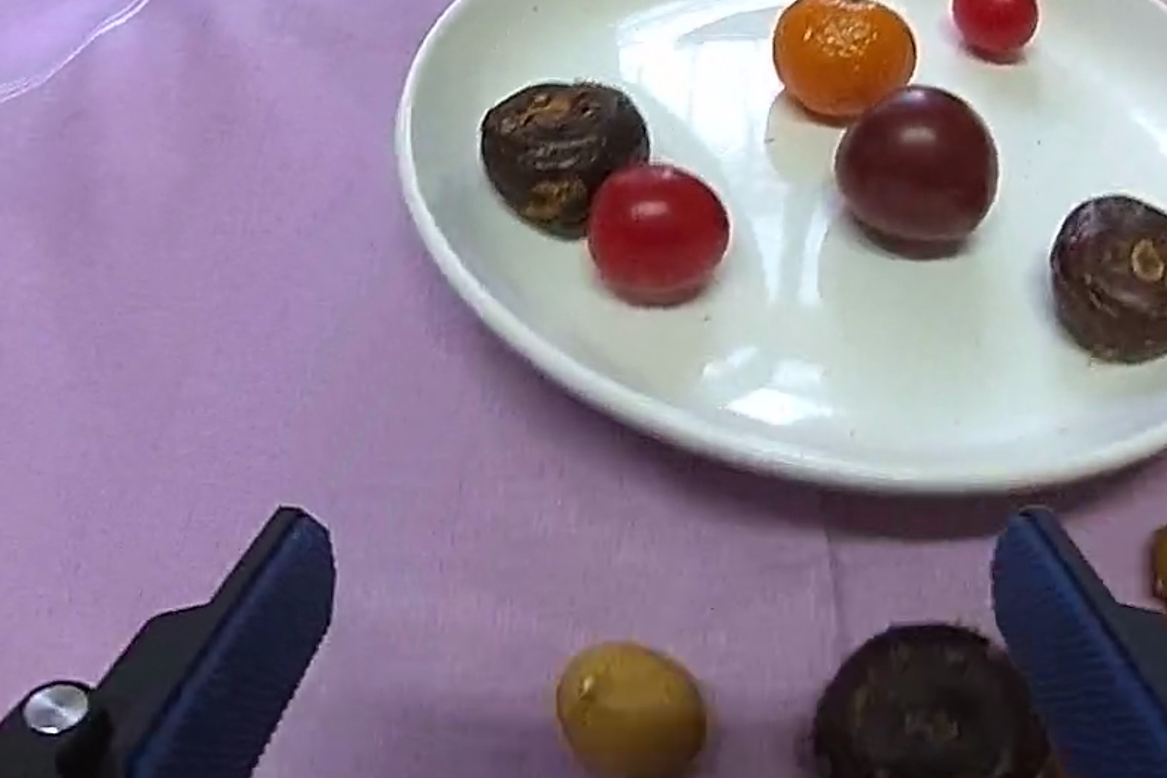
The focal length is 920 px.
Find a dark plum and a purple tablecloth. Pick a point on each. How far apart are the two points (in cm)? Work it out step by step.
Dark plum: at (917, 166), depth ≈ 21.4 cm
Purple tablecloth: at (5, 267), depth ≈ 23.2 cm
Offset in the image plane ≈ 26.6 cm
Depth offset = 23.2 - 21.4 = 1.8 cm
Straight-line distance = √(offset in the image plane² + depth offset²) = √(26.6² + 1.8²) = 26.7 cm
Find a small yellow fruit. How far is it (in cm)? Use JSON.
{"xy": [631, 710], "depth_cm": 14.4}
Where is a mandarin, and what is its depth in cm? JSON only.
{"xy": [842, 51], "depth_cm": 25.2}
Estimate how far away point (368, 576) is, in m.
0.178
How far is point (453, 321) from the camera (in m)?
0.224
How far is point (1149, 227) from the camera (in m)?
0.203
